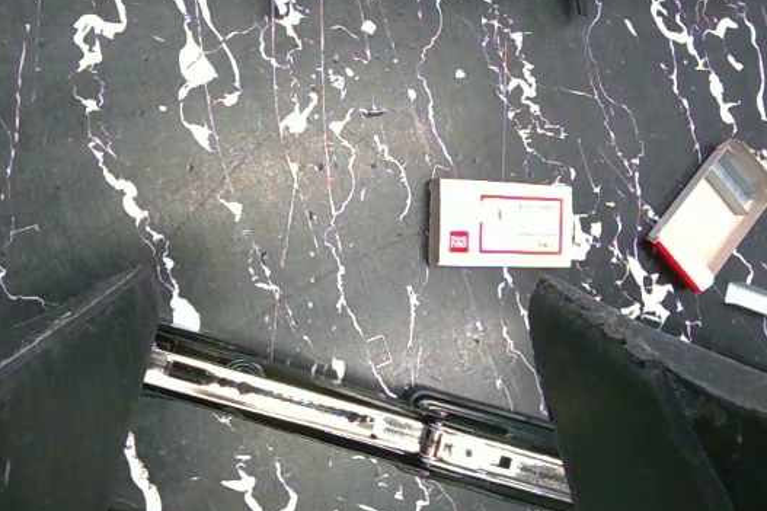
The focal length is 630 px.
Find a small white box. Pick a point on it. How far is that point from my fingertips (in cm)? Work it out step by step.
Where the fingertips would meet: at (337, 282), depth ≈ 14.9 cm
Small white box: at (498, 222), depth ≈ 28.8 cm
Ahead = object depth - fingertip depth = 28.8 - 14.9 = 13.9 cm
Right of the fingertips ≈ 7.1 cm
Down from the fingertips ≈ -1.1 cm
Distance = sqrt(ahead^2 + right^2 + down^2) = sqrt(13.9^2 + 7.1^2 + (-1.1)^2) = 15.6 cm
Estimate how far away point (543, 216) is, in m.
0.294
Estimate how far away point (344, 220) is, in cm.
28.0
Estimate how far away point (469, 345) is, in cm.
29.3
